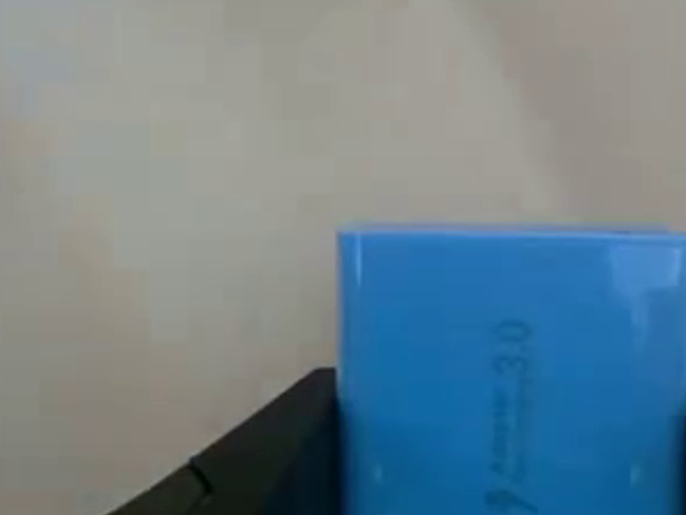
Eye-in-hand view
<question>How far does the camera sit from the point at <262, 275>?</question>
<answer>Approx. 16.1 cm.</answer>
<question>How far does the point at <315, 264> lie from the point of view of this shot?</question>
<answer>Approx. 16.1 cm.</answer>
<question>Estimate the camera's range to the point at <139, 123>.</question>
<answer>Approx. 16.2 cm.</answer>
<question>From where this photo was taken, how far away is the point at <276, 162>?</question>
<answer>Approx. 16.3 cm.</answer>
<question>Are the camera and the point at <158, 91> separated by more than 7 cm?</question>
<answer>Yes.</answer>
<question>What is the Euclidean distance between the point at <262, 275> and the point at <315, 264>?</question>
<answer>Approx. 1.1 cm.</answer>
